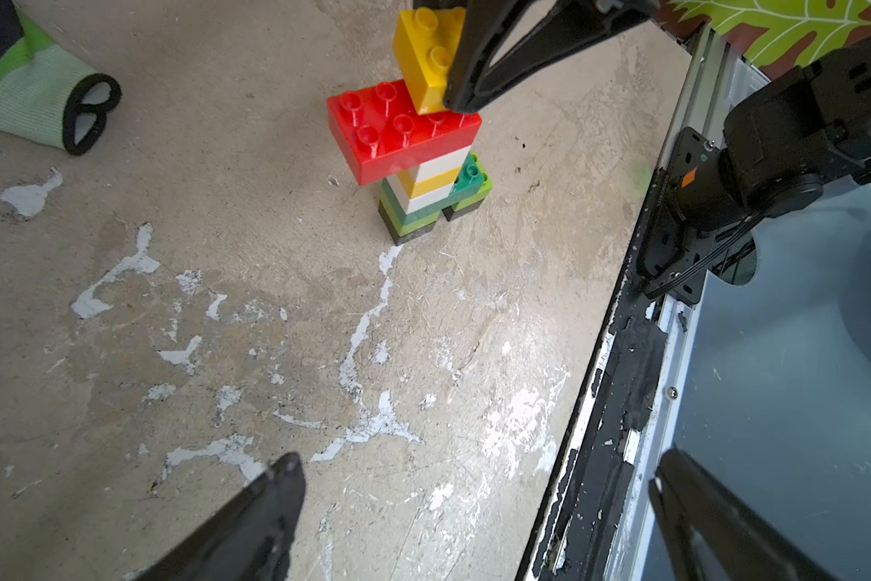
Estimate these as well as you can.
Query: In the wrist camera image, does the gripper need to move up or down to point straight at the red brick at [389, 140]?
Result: up
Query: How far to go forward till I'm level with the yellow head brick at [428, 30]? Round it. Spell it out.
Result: ten centimetres
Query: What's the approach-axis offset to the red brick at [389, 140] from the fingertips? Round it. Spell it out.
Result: ten centimetres
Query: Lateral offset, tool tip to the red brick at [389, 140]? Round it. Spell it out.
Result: left: four centimetres
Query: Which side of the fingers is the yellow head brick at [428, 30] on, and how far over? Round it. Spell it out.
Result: left: two centimetres
